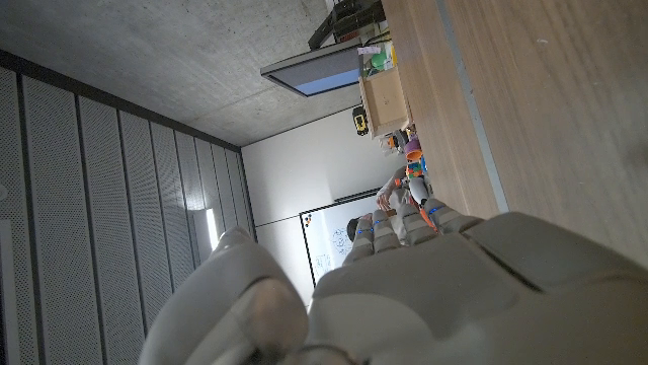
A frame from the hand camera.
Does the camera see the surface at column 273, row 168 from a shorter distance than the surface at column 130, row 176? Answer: no
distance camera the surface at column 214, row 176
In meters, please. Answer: about 2.09m
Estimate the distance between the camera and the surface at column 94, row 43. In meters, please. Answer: about 1.07m
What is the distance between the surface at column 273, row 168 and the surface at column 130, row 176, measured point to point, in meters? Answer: about 1.26m
